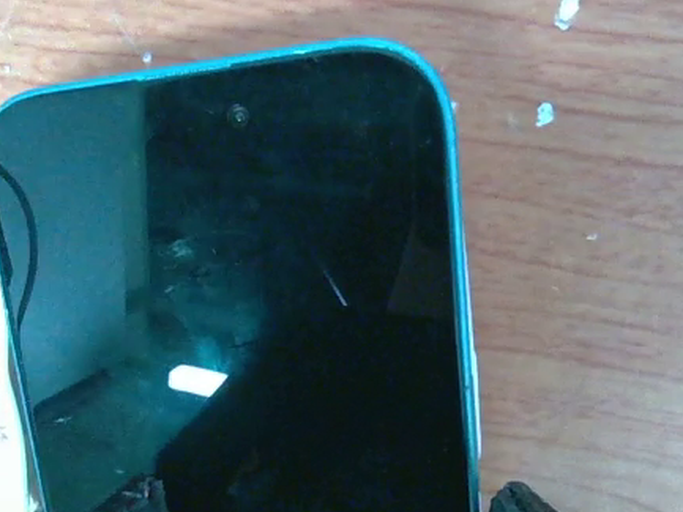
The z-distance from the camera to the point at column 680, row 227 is 10.4 cm.
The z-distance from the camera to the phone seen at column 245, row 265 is 9.4 cm.
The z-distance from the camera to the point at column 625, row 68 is 10.3 cm.
